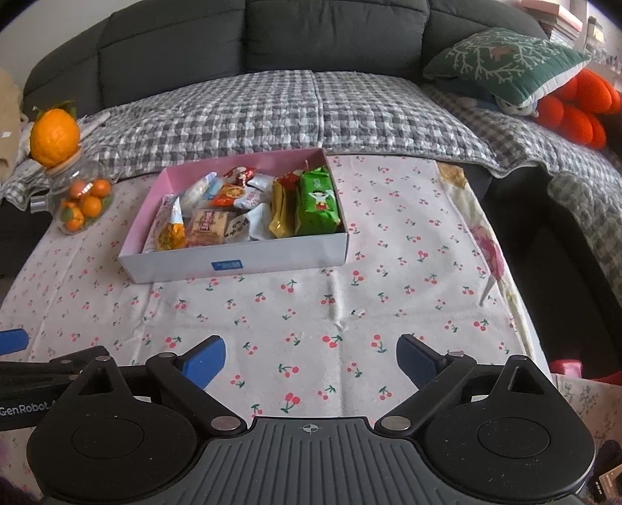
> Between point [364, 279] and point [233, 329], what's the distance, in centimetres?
Somewhere around 14.3 centimetres.
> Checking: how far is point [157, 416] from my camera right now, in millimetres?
Its depth is about 54 millimetres.
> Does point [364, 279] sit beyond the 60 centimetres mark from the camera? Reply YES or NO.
NO
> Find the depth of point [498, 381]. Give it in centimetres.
It's 6.6 centimetres away.
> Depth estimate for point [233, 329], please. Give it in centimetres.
That's 26.4 centimetres.
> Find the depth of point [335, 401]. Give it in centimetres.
Point [335, 401] sits about 21.8 centimetres away.
